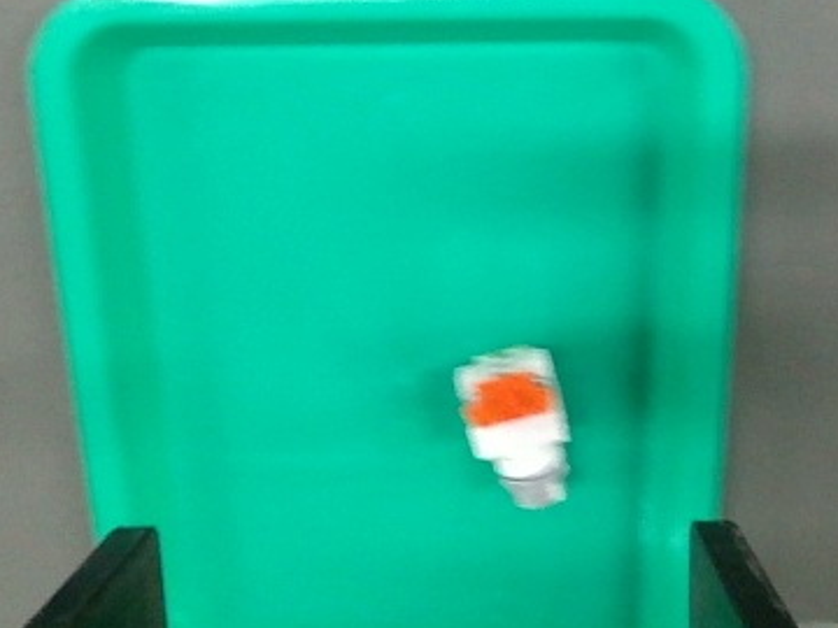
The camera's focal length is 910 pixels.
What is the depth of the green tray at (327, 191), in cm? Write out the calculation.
True size ≈ 26.2 cm
Edges: (71, 360), (727, 353)
Size in pixels = √((727 − 71)² + (360 − 353)²) = 656 px
Distance = focal length × true size / size in pixels = 910 × 26.2 / 656 = 36.3 cm
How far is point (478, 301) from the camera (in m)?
0.381
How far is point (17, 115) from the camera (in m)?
0.362
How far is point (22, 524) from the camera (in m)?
0.414
